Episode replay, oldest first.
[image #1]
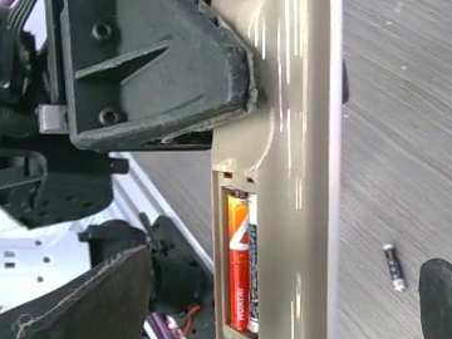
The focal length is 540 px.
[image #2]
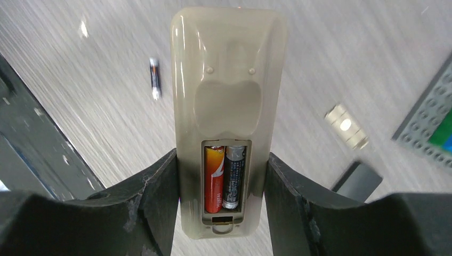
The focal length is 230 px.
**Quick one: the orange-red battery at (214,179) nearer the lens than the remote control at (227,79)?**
no

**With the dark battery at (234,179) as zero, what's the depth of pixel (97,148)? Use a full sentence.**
Pixel (97,148) sits deeper in the scene than the dark battery at (234,179), by 17.1 cm.

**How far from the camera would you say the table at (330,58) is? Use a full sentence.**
In this image, the depth of the table at (330,58) is roughly 26.9 cm.

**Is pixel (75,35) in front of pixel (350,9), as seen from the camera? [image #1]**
yes

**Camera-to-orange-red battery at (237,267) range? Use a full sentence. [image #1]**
The range from the camera to the orange-red battery at (237,267) is 16.3 cm.

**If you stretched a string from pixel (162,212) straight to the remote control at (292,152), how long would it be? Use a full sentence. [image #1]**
A string stretched from pixel (162,212) to the remote control at (292,152) would measure 56.5 cm.

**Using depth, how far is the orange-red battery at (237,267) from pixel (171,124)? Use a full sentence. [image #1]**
The real-world distance between the orange-red battery at (237,267) and pixel (171,124) is approximately 4.6 cm.

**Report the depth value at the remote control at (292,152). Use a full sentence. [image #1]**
The camera sees the remote control at (292,152) at a depth of 13.8 cm.

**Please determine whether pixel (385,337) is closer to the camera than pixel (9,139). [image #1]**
no

